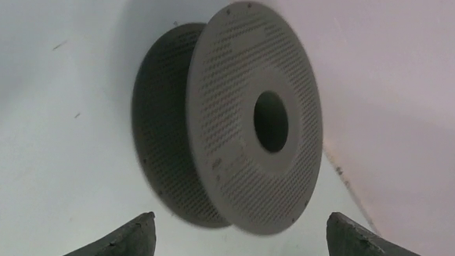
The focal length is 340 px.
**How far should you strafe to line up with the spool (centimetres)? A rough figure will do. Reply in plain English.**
The sideways correction needed to align the end effector with the spool is 1 centimeter left.

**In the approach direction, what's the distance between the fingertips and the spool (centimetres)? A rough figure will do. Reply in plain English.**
The approach-axis offset between the TCP and the spool is 11 centimeters.

